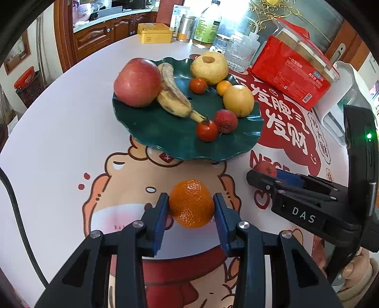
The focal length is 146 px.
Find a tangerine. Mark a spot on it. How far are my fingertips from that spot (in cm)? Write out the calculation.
Where the fingertips would meet: at (188, 198), depth ~ 13.1 cm
Tangerine: at (191, 204), depth ~ 10.1 cm
Ahead = object depth - fingertip depth = 10.1 - 13.1 = -3.0 cm
Right of the fingertips ~ 0.2 cm
Down from the fingertips ~ -0.4 cm
Distance = sqrt(ahead**2 + right**2 + down**2) = sqrt((-3.0)**2 + 0.2**2 + (-0.4)**2) = 3.0 cm
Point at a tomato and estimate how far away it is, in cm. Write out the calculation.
Location: (207, 130)
Edges: (197, 136), (217, 126)
Size in pixels = sqrt((217 - 197)**2 + (136 - 126)**2) = 22 px
Physical size ~ 2.8 cm
Depth = focal length * physical size / size in pixels = 146 * 2.8 / 22 = 18.6 cm
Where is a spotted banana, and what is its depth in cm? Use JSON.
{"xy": [174, 95], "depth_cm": 17.2}
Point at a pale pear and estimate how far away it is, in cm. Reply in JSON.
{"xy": [209, 68], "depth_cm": 21.0}
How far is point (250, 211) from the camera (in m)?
0.166
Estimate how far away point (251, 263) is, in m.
0.048
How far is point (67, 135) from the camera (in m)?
0.153
